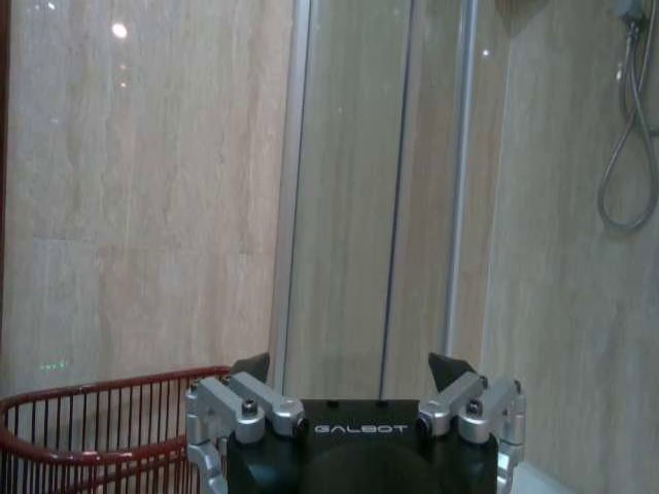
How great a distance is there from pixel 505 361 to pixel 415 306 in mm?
386

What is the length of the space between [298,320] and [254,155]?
0.999ft

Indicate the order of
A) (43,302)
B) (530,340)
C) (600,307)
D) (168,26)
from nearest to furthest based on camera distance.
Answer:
(43,302) → (168,26) → (600,307) → (530,340)

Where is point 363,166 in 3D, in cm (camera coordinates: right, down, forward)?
(5.8, -11.4, 59.5)

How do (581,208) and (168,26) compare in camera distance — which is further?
(581,208)

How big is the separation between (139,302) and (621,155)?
1273 mm

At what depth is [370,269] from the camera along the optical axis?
563 millimetres

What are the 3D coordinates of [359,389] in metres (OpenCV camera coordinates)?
(0.049, 0.172, 0.565)

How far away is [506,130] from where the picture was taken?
1.243 meters

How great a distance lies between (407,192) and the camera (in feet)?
1.658

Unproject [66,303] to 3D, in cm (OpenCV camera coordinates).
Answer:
(-49.9, 7.2, 63.5)

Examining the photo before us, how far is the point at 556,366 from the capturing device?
3.390 ft

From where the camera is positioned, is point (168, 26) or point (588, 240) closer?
point (168, 26)

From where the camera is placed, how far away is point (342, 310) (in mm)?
625

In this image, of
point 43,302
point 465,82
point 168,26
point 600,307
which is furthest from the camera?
point 600,307

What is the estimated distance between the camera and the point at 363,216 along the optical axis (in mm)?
585

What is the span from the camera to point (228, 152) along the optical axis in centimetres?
75.9

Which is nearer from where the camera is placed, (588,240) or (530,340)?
(588,240)

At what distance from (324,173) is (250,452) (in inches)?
24.23

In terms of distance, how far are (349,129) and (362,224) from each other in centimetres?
15.2

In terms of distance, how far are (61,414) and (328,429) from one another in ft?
2.338

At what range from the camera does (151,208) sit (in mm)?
692

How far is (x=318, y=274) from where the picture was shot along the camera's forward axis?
701mm
